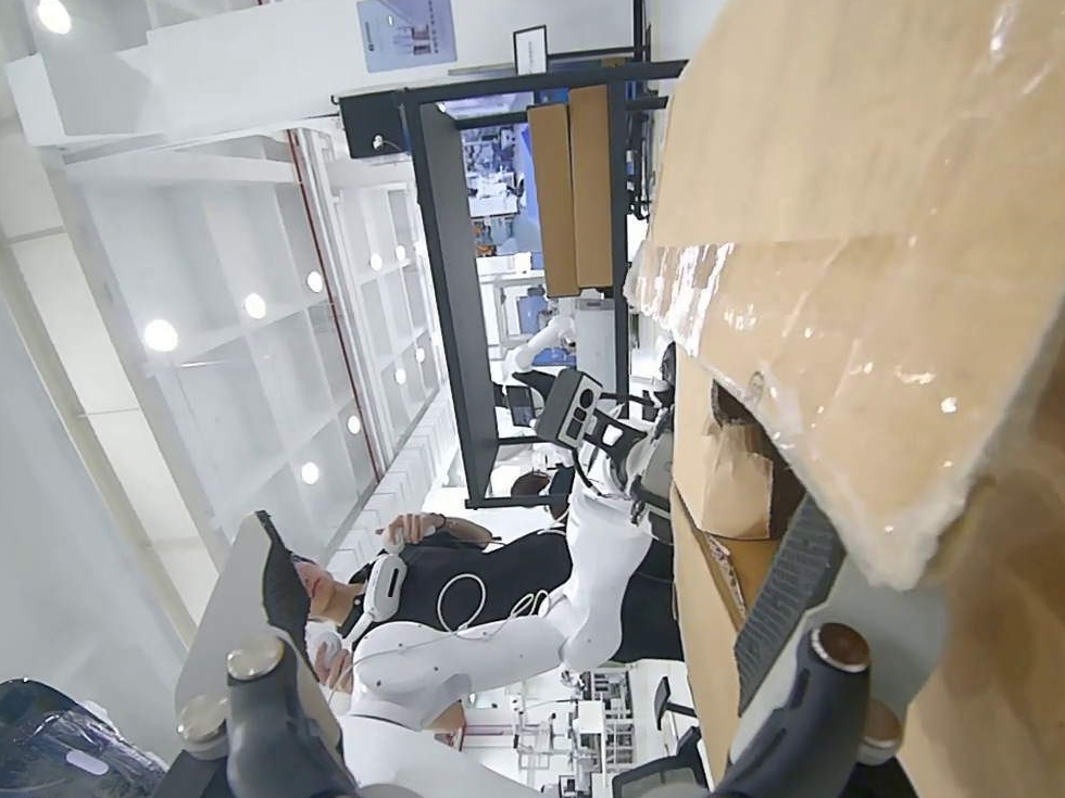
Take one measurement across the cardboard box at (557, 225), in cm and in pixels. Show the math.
Physical size ≈ 31.5 cm
Opposite edges: (547, 104), (563, 297)
Apparent size = √((563 − 547)² + (297 − 104)²) = 194 px
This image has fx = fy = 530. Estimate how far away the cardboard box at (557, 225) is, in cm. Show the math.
Distance from the camera = focal length × physical size / apparent size = 530 × 31.5 / 194 = 86.1 cm
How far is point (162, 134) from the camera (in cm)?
333.7
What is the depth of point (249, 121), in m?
3.368
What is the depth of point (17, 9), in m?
2.511
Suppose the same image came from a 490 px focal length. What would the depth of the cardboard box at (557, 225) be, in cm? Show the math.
Distance from the camera = focal length × physical size / apparent size = 490 × 31.5 / 194 = 79.6 cm
